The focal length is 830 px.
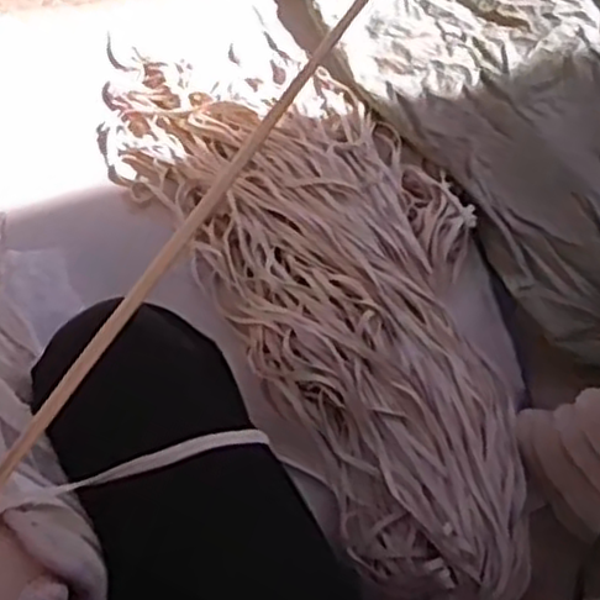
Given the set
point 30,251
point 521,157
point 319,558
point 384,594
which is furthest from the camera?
point 521,157

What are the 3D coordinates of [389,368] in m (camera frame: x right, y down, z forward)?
(0.094, 0.070, 0.914)

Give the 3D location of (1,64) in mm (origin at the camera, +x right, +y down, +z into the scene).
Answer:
(-412, -323, 1098)

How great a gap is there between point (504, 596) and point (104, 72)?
0.780 metres

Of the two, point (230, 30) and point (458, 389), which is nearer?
point (458, 389)

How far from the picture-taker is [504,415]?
930 millimetres

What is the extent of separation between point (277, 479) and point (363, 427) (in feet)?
1.148

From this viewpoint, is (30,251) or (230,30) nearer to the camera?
(30,251)

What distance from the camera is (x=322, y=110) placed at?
1.079m

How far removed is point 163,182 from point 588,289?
52.3 cm

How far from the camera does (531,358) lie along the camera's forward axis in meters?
1.068

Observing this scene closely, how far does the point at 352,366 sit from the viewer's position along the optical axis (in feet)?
2.966

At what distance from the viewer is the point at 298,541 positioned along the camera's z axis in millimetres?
553

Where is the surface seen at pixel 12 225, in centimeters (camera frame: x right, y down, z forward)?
(-33.7, -8.7, 95.9)

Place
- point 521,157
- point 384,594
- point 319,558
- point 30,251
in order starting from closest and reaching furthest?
point 319,558 → point 384,594 → point 30,251 → point 521,157

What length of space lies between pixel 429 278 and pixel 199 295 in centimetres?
26.7

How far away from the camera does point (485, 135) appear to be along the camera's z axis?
1.064 m

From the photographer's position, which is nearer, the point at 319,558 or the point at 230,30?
the point at 319,558

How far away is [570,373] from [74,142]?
0.679m

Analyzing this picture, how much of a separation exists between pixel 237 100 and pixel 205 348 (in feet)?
1.728

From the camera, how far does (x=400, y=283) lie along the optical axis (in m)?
0.930

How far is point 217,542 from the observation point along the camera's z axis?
55.8 centimetres

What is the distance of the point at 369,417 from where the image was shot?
89.8cm
